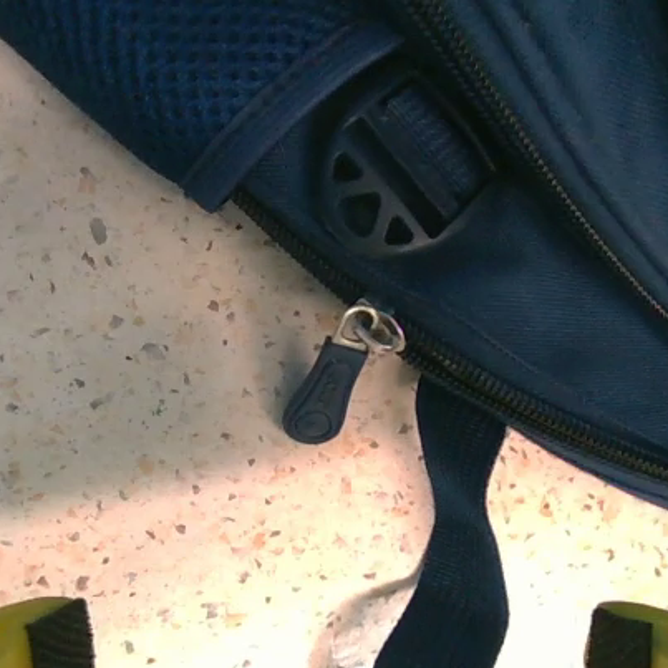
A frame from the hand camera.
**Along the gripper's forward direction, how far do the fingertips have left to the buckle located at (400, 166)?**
6 centimeters

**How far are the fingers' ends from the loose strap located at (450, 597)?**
7 centimeters

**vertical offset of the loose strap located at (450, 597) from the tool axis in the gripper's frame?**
down 4 centimeters

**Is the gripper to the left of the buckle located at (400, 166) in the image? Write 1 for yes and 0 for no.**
1

